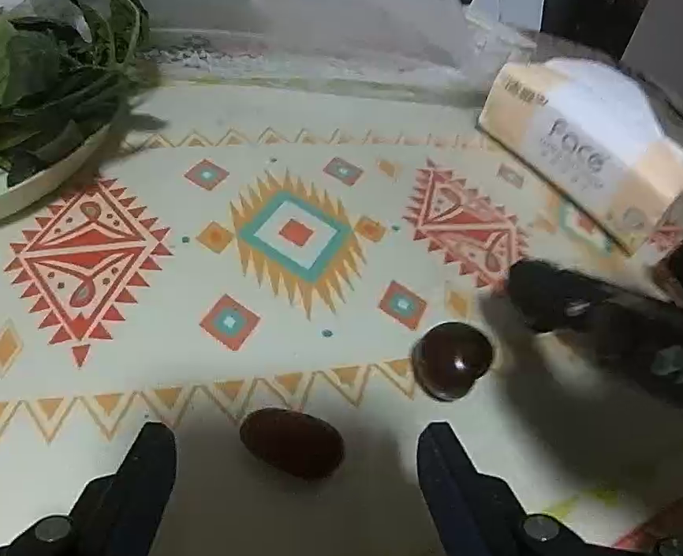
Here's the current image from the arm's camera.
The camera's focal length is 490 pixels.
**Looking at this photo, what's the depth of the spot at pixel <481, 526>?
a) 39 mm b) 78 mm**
b

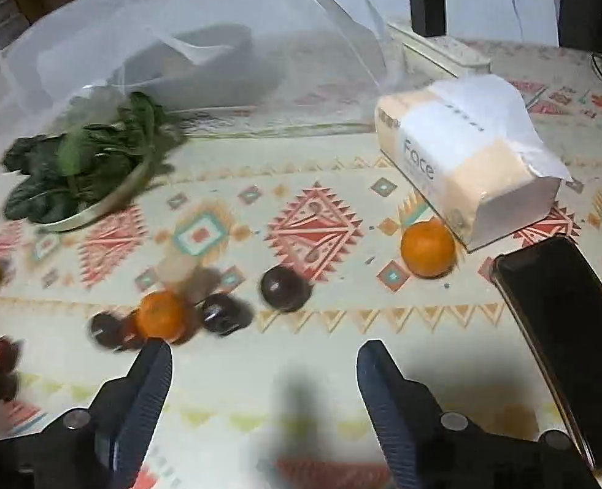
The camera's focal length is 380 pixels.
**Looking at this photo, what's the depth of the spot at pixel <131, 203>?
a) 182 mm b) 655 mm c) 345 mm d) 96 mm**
c

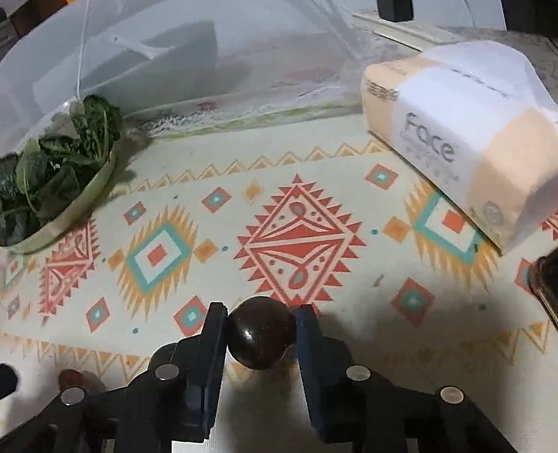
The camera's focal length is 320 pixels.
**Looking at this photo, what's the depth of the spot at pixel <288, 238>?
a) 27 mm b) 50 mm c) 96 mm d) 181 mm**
d

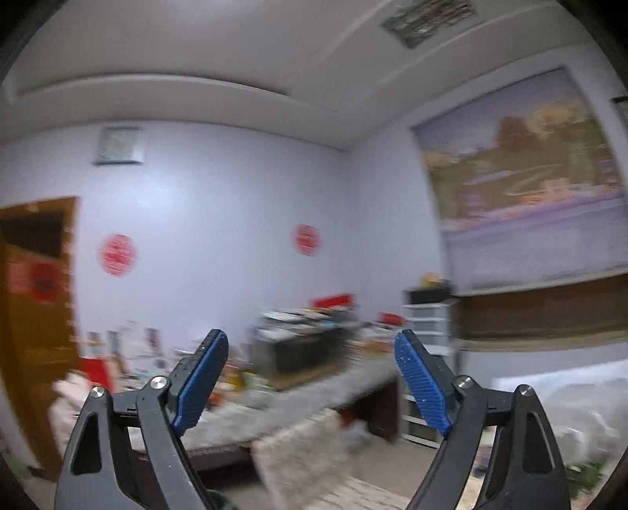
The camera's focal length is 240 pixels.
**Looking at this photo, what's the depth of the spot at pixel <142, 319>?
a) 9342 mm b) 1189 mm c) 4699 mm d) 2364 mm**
b

